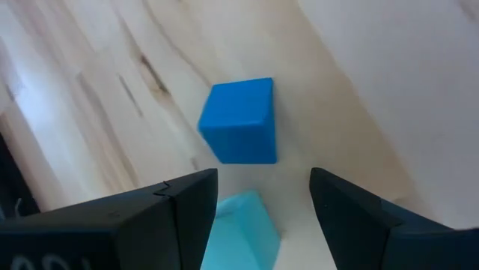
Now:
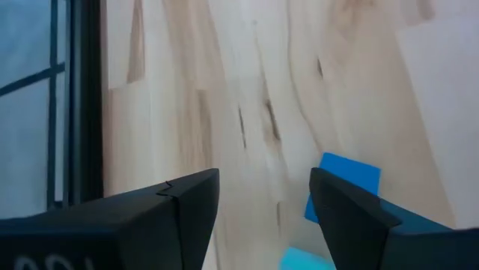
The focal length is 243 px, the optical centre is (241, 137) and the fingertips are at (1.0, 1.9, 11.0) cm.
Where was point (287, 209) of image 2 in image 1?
[202, 161]
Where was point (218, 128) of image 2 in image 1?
[111, 107]
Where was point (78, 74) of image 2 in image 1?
out of view
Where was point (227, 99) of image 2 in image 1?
[105, 72]
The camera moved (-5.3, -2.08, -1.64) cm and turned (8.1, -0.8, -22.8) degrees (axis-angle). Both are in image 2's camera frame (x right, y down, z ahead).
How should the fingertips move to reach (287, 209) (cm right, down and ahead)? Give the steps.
Match in image 1: (202, 161)
Lens distortion: small
With the camera's turn undone = (202, 161) rotated by (-8.1, 0.8, 22.8) degrees = (191, 179)
Shift in x = 191 - 287 = -96 px
Pixels from centre = 191 - 241 = -50 px
Depth = (focal length · move right - pixels from centre · move ahead) / shift = (243 · (-5.3) - (-50) · (-1.64)) / (-96) = (-1287.9 - 82) / (-96) = -1369.9 / (-96) = 14.3 cm
Right of the camera = (x - centre x) · depth / focal length = (287 - 241) · 14.3 / 243 = 2.7 cm
Down from the camera = (y - centre y) · depth / focal length = (209 - 137) · 14.3 / 243 = 4.2 cm
Offset = (right, down, depth) - fingertips = (2.7, 4.2, 14.3) - (1.0, 1.9, 11.0) = (1.7, 2.3, 3.3) cm
Between the fingers? no
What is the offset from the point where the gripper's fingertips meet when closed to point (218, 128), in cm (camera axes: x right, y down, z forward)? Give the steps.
Match in image 1: (111, 107)
Lens distortion: small
With the camera's turn undone = (111, 107) rotated by (-8.1, 0.8, 22.8) degrees = (132, 95)
Shift in x = 132 - 218 = -86 px
Pixels from centre = 132 - 241 = -109 px
Depth = (focal length · move right - pixels from centre · move ahead) / shift = (243 · (-5.3) - (-109) · (-1.64)) / (-86) = (-1287.9 - 178.76) / (-86) = -1466.66 / (-86) = 17.1 cm
Right of the camera = (x - centre x) · depth / focal length = (218 - 241) · 17.1 / 243 = -1.6 cm
Down from the camera = (y - centre y) · depth / focal length = (128 - 137) · 17.1 / 243 = -0.6 cm
Offset = (right, down, depth) - fingertips = (-1.6, -0.6, 17.1) - (1.0, 1.9, 11.0) = (-2.6, -2.5, 6.1) cm
Between the fingers? no
